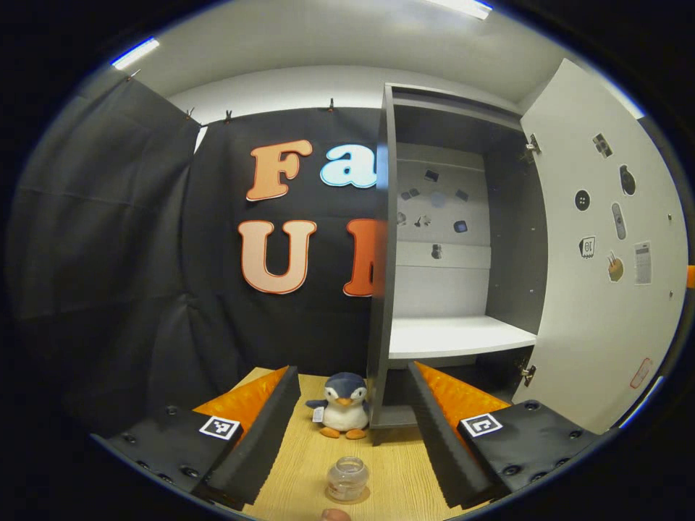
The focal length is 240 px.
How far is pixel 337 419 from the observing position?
43.7 centimetres

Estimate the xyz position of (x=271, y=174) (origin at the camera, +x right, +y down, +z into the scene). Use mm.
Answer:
(-310, -403, 853)

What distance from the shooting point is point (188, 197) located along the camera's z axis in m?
0.824

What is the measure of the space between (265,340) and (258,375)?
168mm

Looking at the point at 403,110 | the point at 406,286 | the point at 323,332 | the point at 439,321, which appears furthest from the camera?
the point at 323,332

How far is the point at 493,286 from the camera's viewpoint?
1.909ft

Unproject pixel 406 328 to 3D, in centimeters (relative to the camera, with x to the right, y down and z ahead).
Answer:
(13.9, 18.1, 51.1)

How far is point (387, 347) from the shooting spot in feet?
1.128

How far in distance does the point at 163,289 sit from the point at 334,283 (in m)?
0.692

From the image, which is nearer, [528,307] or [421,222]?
[528,307]

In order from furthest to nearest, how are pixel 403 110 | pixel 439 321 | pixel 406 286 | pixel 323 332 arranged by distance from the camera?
1. pixel 323 332
2. pixel 406 286
3. pixel 439 321
4. pixel 403 110

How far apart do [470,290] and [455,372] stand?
0.288m

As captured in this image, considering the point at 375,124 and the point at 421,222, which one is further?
the point at 375,124

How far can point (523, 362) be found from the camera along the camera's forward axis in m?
0.368

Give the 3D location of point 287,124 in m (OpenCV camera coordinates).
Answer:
(-0.278, -0.721, 0.877)

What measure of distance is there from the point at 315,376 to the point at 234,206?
839 mm

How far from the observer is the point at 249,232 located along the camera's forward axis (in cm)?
83.2

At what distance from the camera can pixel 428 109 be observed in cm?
38.5

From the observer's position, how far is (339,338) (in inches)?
31.59

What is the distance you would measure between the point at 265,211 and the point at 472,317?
836mm

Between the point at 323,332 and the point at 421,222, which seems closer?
the point at 421,222

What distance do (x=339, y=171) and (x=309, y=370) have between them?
2.965 feet

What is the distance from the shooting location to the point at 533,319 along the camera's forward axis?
1.251 feet
